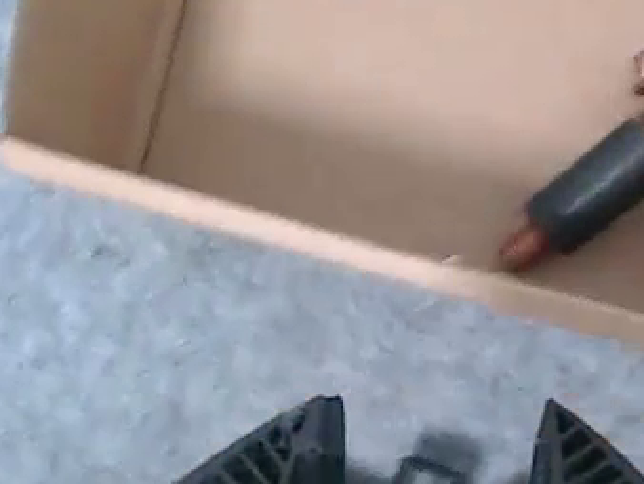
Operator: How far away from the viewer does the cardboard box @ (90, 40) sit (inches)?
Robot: 8.7
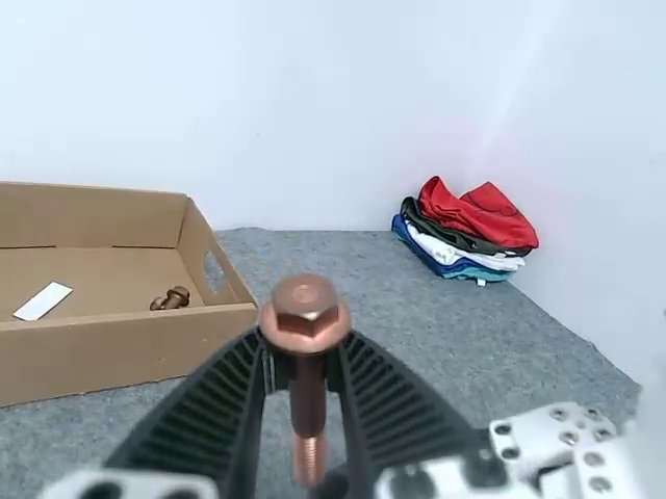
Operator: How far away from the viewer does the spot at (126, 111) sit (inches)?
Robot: 18.6
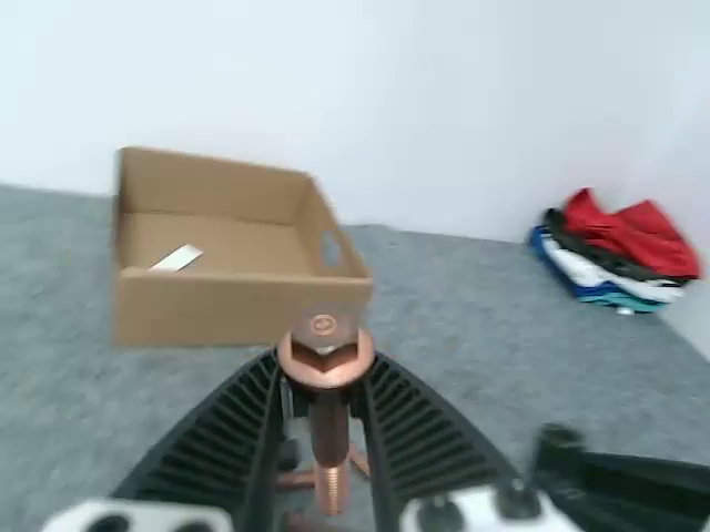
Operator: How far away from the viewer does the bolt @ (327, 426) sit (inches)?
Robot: 5.0
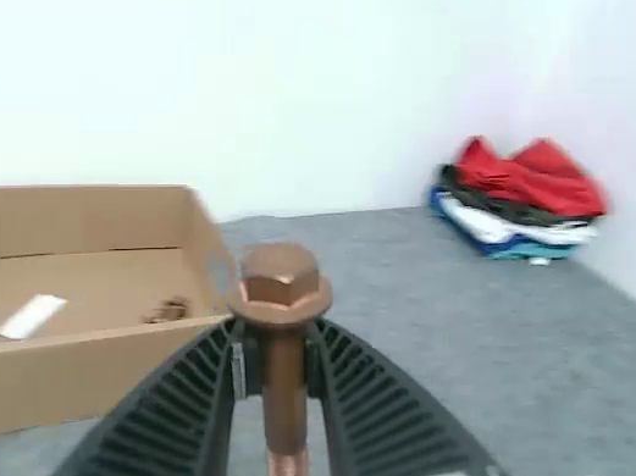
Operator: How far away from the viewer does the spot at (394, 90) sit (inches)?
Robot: 25.7
